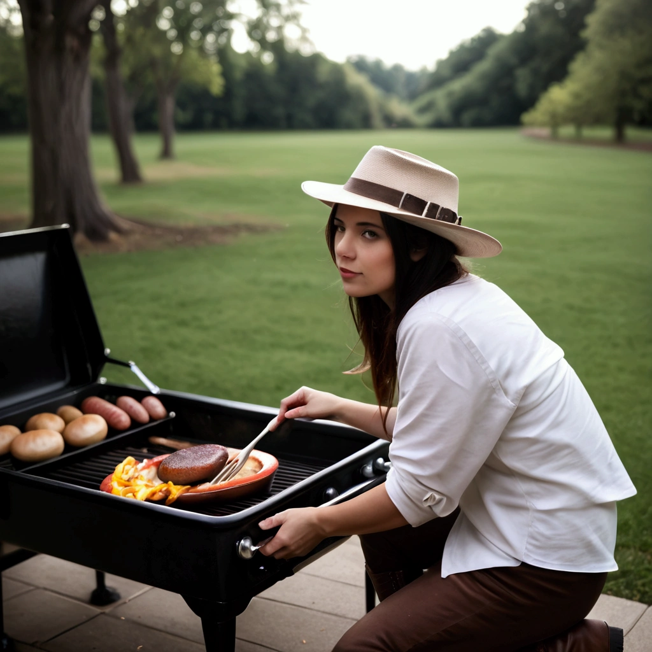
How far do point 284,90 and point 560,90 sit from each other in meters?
4.66

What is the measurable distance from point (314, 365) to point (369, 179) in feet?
16.0

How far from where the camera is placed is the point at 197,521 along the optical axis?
1685mm

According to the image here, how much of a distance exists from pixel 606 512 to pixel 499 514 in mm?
248

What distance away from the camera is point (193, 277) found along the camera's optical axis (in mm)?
9148

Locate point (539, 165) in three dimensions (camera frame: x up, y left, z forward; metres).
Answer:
(2.15, -2.87, 10.67)

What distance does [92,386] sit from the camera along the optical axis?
114 inches

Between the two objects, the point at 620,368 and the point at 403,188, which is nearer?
the point at 403,188

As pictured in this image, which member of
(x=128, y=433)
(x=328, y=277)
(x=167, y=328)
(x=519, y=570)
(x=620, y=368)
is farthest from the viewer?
(x=328, y=277)

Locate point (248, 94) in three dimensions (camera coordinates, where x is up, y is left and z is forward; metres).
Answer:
(3.86, 1.30, 13.24)

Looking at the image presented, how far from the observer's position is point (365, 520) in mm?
1770

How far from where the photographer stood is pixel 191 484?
2105 millimetres

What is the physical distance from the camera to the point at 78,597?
284cm

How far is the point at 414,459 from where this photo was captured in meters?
1.71

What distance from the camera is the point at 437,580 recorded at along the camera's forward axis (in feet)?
6.02

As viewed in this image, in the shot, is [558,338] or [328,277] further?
[328,277]

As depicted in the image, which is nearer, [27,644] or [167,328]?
[27,644]

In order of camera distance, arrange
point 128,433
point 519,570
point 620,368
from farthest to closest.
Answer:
point 620,368, point 128,433, point 519,570

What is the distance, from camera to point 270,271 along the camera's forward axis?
9258mm

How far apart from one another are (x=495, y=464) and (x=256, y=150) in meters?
12.0

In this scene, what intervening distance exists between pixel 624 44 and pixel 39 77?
22.1ft

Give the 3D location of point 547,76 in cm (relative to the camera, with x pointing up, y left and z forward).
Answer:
(321, -286, 1023)

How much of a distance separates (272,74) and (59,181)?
16.3 ft
